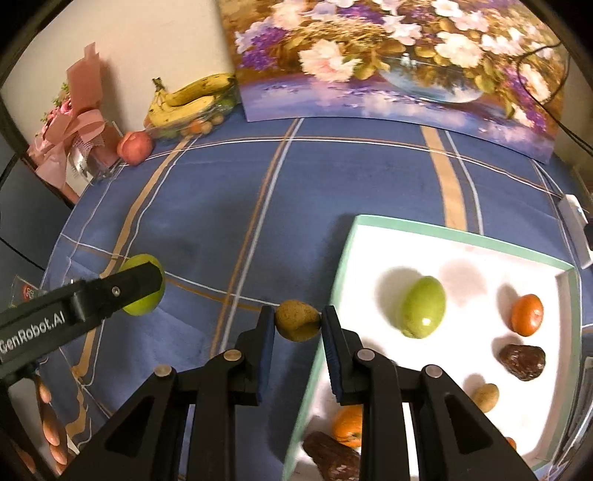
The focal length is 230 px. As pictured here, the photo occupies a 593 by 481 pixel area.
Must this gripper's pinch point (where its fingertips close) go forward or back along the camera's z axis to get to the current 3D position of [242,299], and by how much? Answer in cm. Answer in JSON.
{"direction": "forward", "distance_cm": 7.4}

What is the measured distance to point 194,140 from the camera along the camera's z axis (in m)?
0.362

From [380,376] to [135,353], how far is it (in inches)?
10.16

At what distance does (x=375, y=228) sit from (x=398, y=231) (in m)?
0.022

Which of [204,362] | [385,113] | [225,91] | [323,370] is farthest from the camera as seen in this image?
[225,91]

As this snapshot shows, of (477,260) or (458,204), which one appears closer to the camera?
(477,260)

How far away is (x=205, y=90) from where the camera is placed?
30.9 cm

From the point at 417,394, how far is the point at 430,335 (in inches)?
4.49

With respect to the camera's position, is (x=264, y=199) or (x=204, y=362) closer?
(x=204, y=362)

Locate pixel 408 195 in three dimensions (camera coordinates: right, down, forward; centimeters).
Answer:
(11.9, -6.2, 21.3)

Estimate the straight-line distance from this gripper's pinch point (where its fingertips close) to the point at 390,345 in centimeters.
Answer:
8.8

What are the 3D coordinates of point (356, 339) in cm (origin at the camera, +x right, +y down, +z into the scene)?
(2.7, 3.7, 9.2)

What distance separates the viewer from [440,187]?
8.24 inches

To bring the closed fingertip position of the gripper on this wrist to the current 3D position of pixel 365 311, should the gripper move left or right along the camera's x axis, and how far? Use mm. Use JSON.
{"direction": "right", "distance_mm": 56}

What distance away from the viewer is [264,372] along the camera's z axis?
78 mm

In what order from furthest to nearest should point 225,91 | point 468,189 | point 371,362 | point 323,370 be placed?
point 225,91, point 468,189, point 323,370, point 371,362

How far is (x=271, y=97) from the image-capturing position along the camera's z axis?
0.305 metres

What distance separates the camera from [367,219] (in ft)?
0.603

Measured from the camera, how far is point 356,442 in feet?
0.356

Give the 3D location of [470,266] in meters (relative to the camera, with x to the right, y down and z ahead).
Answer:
(0.167, 0.012, 0.170)

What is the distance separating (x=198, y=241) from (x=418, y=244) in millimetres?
231

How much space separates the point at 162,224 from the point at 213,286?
0.135 m

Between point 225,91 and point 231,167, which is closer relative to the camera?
point 231,167

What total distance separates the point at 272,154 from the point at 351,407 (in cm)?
29.5

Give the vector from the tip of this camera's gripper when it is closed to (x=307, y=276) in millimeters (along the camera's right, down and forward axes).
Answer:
(9, -16, 72)

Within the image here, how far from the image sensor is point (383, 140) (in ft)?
0.866

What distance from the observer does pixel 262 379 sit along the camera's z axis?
0.073 metres
